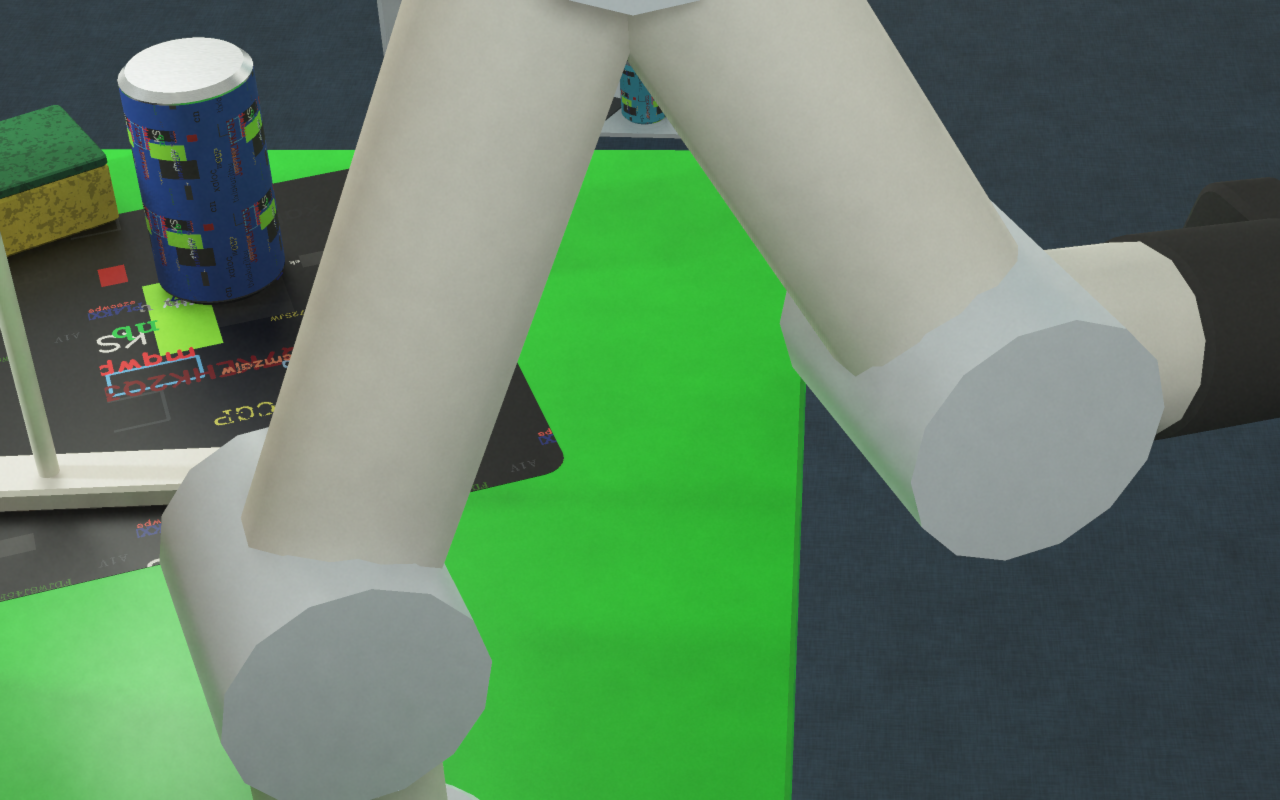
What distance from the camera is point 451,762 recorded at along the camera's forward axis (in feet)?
2.804

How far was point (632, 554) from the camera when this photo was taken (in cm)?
95.2

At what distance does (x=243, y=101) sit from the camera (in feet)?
3.525

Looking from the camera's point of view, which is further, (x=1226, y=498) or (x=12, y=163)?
(x=1226, y=498)

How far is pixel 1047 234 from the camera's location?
277.1 centimetres

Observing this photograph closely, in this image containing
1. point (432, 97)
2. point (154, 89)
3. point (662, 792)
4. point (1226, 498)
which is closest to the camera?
point (432, 97)

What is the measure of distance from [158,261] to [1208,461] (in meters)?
1.531

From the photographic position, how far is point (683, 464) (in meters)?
1.002

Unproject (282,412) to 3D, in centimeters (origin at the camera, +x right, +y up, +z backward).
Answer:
(-10.5, -0.4, -64.5)

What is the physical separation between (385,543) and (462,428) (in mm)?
42

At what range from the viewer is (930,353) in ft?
2.055

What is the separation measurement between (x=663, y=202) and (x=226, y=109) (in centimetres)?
24.9

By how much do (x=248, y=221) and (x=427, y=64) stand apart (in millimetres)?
540

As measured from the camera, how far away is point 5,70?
3.271 m

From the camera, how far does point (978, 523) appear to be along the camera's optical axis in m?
0.648

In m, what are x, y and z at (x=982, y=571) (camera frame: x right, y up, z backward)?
(0.350, -0.175, -2.252)

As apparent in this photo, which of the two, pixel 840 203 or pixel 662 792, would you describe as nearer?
pixel 840 203
